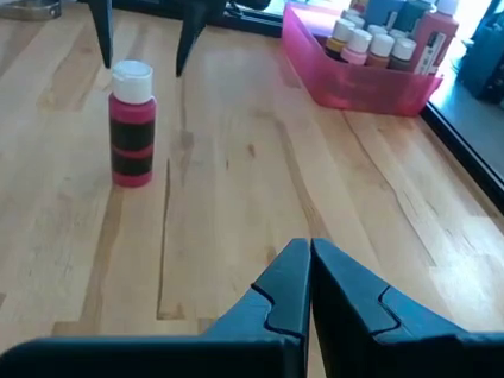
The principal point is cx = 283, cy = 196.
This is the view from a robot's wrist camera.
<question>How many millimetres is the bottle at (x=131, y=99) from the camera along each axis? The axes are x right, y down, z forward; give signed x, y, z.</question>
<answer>(-105, -66, 274)</answer>
